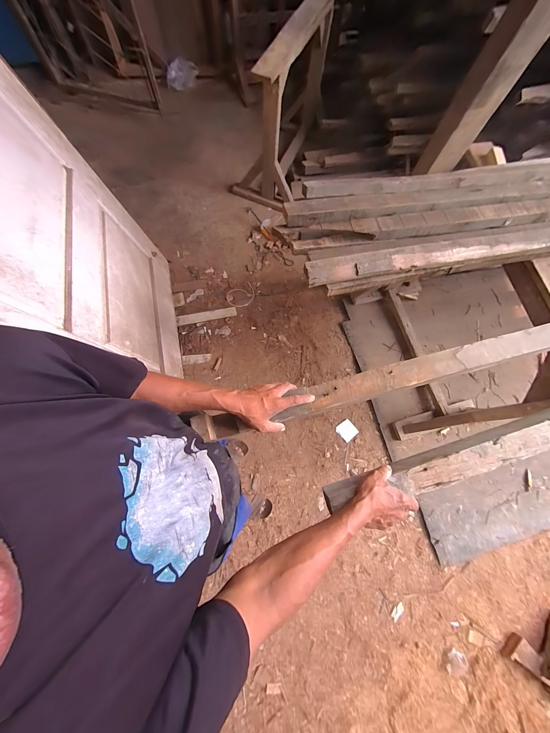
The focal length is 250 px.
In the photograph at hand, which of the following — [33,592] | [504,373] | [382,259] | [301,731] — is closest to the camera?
[33,592]

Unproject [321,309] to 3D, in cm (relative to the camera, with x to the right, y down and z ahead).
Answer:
(29.4, -36.1, 158.5)

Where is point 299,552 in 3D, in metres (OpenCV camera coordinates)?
(0.037, 0.286, 0.388)

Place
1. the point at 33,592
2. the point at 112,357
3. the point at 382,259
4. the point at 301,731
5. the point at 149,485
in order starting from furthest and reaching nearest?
1. the point at 301,731
2. the point at 382,259
3. the point at 112,357
4. the point at 149,485
5. the point at 33,592

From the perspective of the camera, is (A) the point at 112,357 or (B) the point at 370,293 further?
(B) the point at 370,293

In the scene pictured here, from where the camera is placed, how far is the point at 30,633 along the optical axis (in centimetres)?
14.9

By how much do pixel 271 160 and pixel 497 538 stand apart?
8.114 feet

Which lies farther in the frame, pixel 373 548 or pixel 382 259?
pixel 373 548

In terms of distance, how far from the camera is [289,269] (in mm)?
1735

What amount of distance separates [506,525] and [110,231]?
2.411 m

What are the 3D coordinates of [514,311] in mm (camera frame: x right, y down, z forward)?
(1541, -353, 1626)

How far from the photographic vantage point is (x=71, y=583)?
6.92 inches

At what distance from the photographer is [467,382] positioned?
1475 mm

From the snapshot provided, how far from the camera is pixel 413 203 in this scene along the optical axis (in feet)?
2.587

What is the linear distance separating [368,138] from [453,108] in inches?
56.14

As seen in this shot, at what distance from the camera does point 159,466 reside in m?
0.301

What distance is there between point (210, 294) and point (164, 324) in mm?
391

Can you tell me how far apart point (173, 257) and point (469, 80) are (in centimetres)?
162.9

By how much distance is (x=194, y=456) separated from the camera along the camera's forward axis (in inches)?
16.49

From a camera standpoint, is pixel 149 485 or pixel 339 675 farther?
pixel 339 675

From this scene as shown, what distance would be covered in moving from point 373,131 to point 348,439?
2.193 meters

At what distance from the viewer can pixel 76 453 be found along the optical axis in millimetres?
219

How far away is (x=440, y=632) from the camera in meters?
1.185
